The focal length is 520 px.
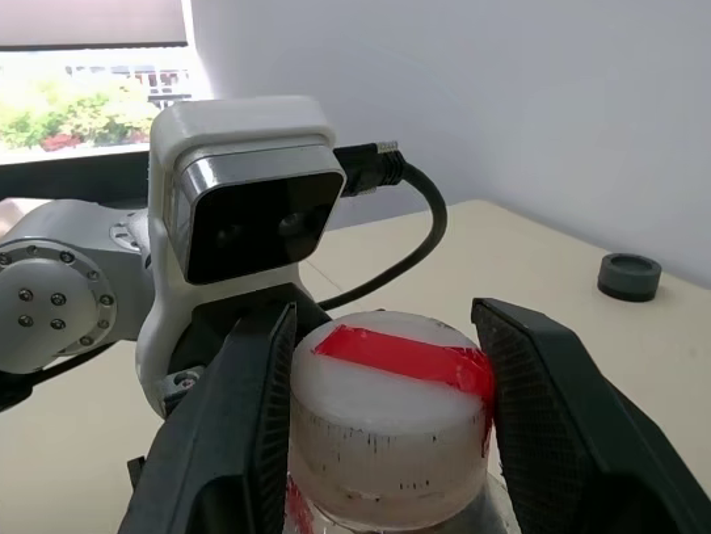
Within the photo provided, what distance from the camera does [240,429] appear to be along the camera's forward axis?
62 millimetres

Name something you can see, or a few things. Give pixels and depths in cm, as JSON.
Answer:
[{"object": "white cap", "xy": [386, 407], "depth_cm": 8.2}]

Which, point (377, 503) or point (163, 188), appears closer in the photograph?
point (377, 503)

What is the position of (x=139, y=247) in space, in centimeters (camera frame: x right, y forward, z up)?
(-9.0, 21.1, 0.8)

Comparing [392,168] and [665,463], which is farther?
[392,168]

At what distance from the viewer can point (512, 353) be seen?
8.2cm

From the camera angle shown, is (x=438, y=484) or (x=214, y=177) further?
(x=214, y=177)

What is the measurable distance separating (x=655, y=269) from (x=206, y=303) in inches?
21.86

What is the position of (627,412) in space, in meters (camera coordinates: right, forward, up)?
(0.034, 0.066, -0.018)

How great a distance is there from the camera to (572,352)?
0.075 m

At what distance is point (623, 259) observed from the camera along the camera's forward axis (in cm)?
60.8

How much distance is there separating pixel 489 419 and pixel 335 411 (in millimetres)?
26

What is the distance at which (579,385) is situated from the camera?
6.9 cm

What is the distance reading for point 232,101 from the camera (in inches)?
5.05

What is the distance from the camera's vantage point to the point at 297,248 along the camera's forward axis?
0.507 ft

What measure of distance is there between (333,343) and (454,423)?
0.026 m

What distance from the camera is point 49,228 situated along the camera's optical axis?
205 millimetres

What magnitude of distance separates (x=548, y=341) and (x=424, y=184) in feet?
0.379
